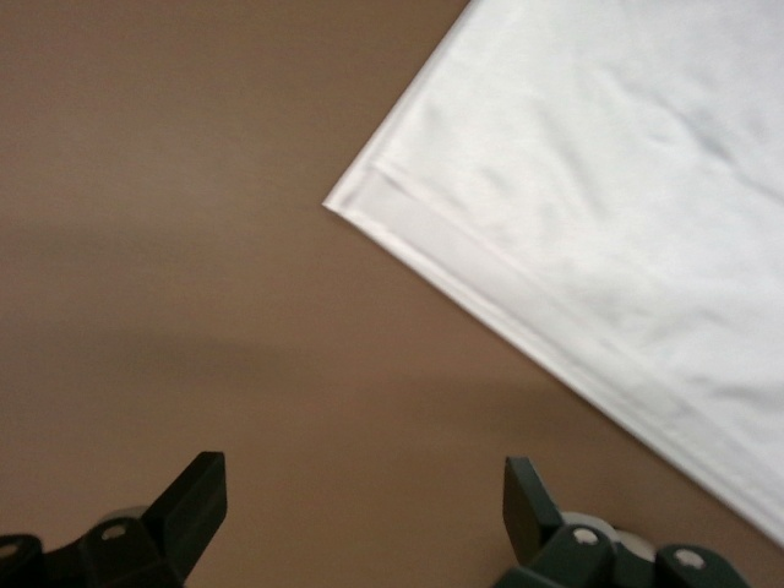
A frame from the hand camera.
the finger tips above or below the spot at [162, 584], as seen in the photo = above
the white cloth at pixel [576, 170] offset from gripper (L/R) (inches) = right: 5.3
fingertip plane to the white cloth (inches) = 6.9
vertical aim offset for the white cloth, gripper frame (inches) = up: 5.3
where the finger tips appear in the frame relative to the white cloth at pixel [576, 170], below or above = below
